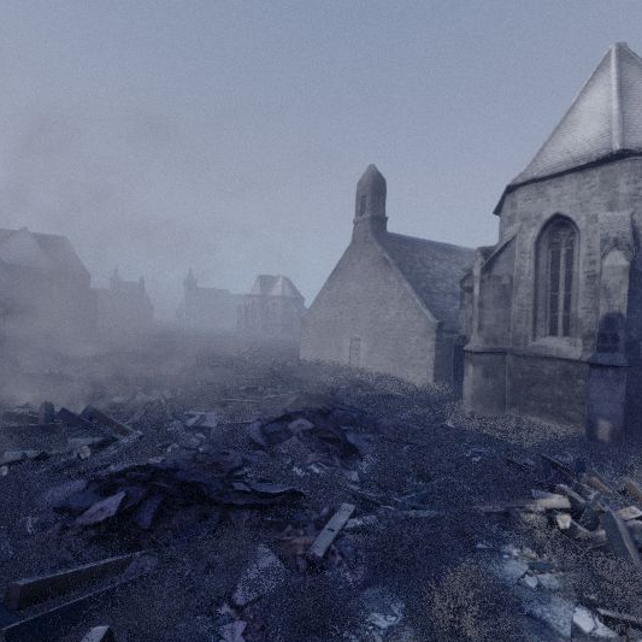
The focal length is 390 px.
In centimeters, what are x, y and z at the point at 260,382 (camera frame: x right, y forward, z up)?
(-258, 1607, -261)

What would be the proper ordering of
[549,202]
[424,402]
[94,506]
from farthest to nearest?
[424,402]
[549,202]
[94,506]

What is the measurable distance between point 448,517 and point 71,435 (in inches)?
302

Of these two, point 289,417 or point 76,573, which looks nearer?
point 76,573

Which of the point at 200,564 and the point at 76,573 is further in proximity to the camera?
the point at 200,564

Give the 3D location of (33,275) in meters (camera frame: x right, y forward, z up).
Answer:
(-31.85, 40.96, 4.99)

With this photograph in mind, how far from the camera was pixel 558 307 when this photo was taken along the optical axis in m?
11.8

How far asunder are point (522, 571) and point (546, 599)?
1.58 feet

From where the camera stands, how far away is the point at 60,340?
122 ft

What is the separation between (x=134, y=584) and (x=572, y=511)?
235 inches

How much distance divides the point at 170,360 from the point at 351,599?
22145mm

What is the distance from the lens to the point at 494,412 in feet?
40.6

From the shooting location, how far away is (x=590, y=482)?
6919mm

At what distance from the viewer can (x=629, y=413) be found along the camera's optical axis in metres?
10.2

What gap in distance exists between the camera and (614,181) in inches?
411

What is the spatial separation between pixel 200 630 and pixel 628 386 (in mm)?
11213

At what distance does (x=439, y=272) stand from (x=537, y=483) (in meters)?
18.8

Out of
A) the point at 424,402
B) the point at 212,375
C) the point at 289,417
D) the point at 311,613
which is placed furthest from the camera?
the point at 212,375

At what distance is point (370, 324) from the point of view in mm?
23568

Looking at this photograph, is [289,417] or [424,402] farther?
[424,402]

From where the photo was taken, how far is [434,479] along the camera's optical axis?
23.7ft

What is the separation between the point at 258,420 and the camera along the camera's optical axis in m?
9.34

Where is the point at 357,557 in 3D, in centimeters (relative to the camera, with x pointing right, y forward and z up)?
(42, 463, -286)
